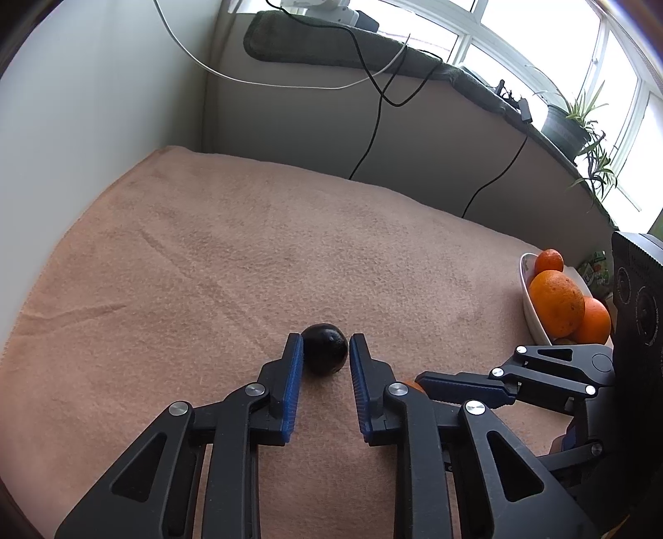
Tell me the distance from the camera to point (411, 290). Give it in m. Answer in a sentence. I'd estimate 0.184 meters.
Using depth, how far is point (519, 253) from point (425, 91)? Give it in m. Answer in a sentence. It's about 0.278 meters.
Depth reading at the blanket at pixel (249, 256)? Give it in m. Answer in a sentence. It's about 0.163 meters away.
